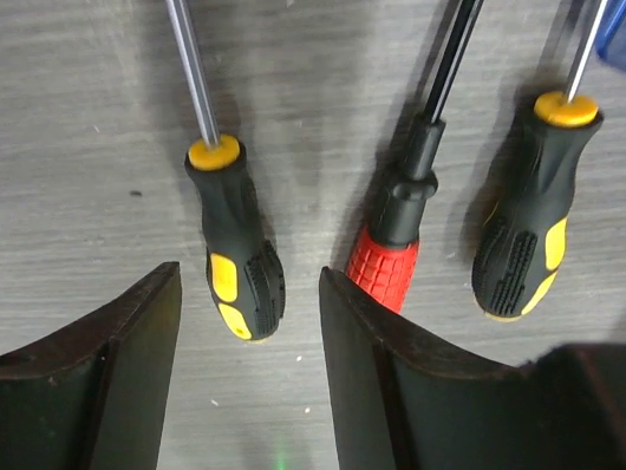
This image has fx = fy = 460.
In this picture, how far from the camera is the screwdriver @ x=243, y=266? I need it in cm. 14.7 cm
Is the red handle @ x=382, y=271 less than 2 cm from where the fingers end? No
